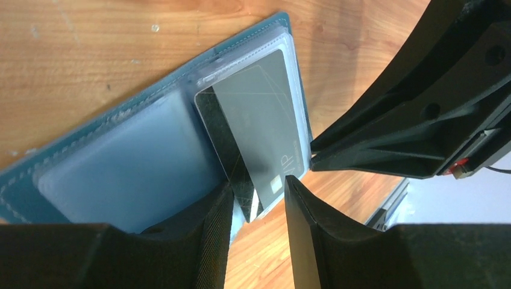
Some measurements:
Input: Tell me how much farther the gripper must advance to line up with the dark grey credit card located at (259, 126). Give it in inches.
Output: 0.6
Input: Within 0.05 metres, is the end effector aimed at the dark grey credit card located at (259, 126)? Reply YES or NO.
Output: YES.
